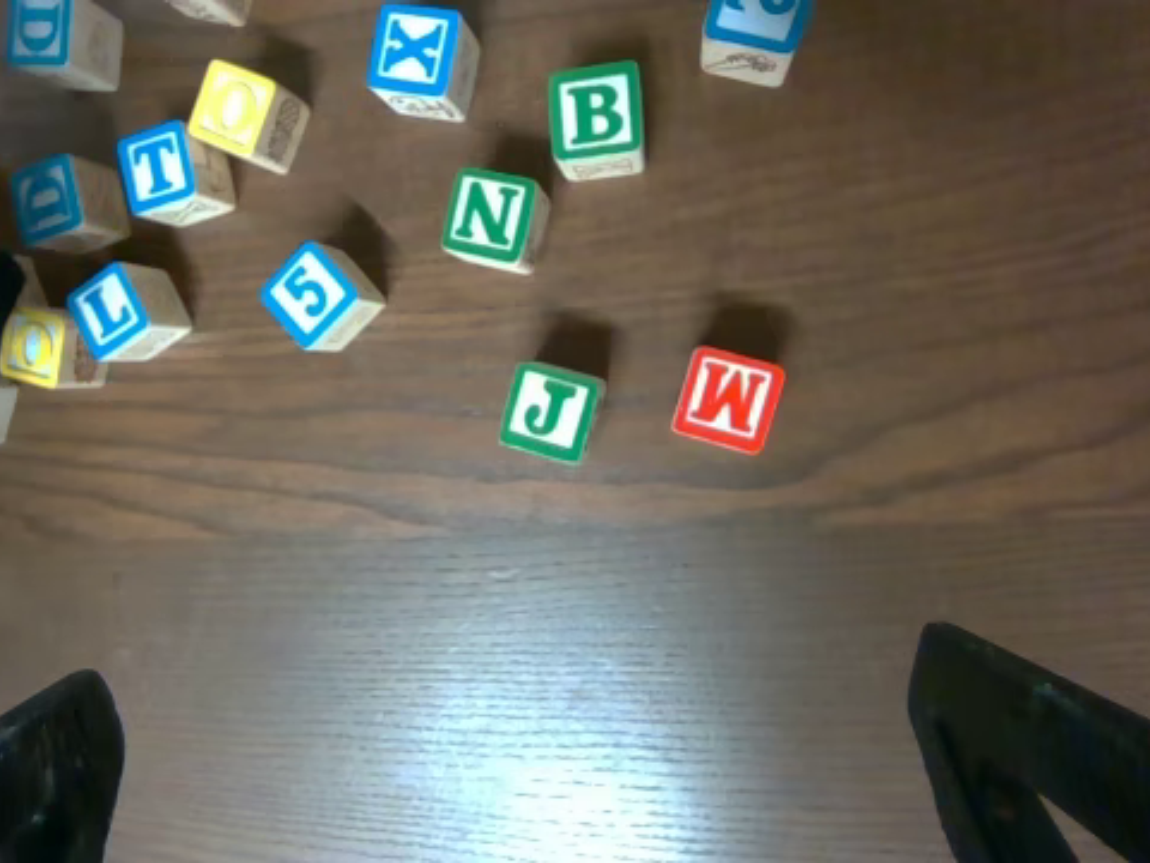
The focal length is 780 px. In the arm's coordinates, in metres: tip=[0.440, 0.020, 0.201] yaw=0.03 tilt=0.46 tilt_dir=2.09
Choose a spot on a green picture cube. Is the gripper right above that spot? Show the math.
Green picture cube: pixel (557, 396)
Spot straight below the gripper: (615, 506)
Offset right in the image ≈ -0.018 m
Offset up in the image ≈ 0.042 m
Image right, in the arm's axes = (cos(yaw), sin(yaw)) = (cos(0.03), sin(0.03)) = (1.000, 0.030)
Image up, in the arm's axes = (-sin(yaw), cos(yaw)) = (-0.030, 1.000)
Move = offset right × image right + offset up × image up = -0.018 × (1.000, 0.030) + 0.042 × (-0.030, 1.000) = (-0.019, 0.041) m
New position = tip + move = (0.440, 0.020) + (-0.019, 0.041) = (0.421, 0.061) m
Distance to move = √((-0.019)² + 0.041²) = 0.045 m
Lined up (within 0.02 m)? 0.045 ≥ 0.02, so no
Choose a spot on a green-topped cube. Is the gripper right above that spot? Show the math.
Green-topped cube: pixel (499, 207)
Spot straight below the gripper: (615, 506)
Offset right in the image ≈ -0.038 m
Offset up in the image ≈ 0.107 m
Image right, in the arm's axes = (cos(yaw), sin(yaw)) = (cos(0.03), sin(0.03)) = (1.000, 0.030)
Image up, in the arm's axes = (-sin(yaw), cos(yaw)) = (-0.030, 1.000)
Move = offset right × image right + offset up × image up = -0.038 × (1.000, 0.030) + 0.107 × (-0.030, 1.000) = (-0.041, 0.106) m
New position = tip + move = (0.440, 0.020) + (-0.041, 0.106) = (0.399, 0.126) m
Distance to move = √((-0.041)² + 0.106²) = 0.114 m
Lined up (within 0.02 m)? 0.114 ≥ 0.02, so no
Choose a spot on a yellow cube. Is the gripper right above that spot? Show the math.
Yellow cube: pixel (247, 121)
Spot straight below the gripper: (615, 506)
Offset right in the image ≈ -0.134 m
Offset up in the image ≈ 0.144 m
Image right, in the arm's axes = (cos(yaw), sin(yaw)) = (cos(0.03), sin(0.03)) = (1.000, 0.030)
Image up, in the arm's axes = (-sin(yaw), cos(yaw)) = (-0.030, 1.000)
Move = offset right × image right + offset up × image up = -0.134 × (1.000, 0.030) + 0.144 × (-0.030, 1.000) = (-0.138, 0.140) m
New position = tip + move = (0.440, 0.020) + (-0.138, 0.140) = (0.302, 0.160) m
Distance to move = √((-0.138)² + 0.140²) = 0.197 m
Lined up (within 0.02 m)? 0.197 ≥ 0.02, so no
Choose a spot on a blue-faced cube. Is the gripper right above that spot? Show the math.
Blue-faced cube: pixel (322, 298)
Spot straight below the gripper: (615, 506)
Offset right in the image ≈ -0.105 m
Offset up in the image ≈ 0.078 m
Image right, in the arm's axes = (cos(yaw), sin(yaw)) = (cos(0.03), sin(0.03)) = (1.000, 0.030)
Image up, in the arm's axes = (-sin(yaw), cos(yaw)) = (-0.030, 1.000)
Move = offset right × image right + offset up × image up = -0.105 × (1.000, 0.030) + 0.078 × (-0.030, 1.000) = (-0.107, 0.075) m
New position = tip + move = (0.440, 0.020) + (-0.107, 0.075) = (0.333, 0.095) m
Distance to move = √((-0.107)² + 0.075²) = 0.131 m
Lined up (within 0.02 m)? 0.131 ≥ 0.02, so no
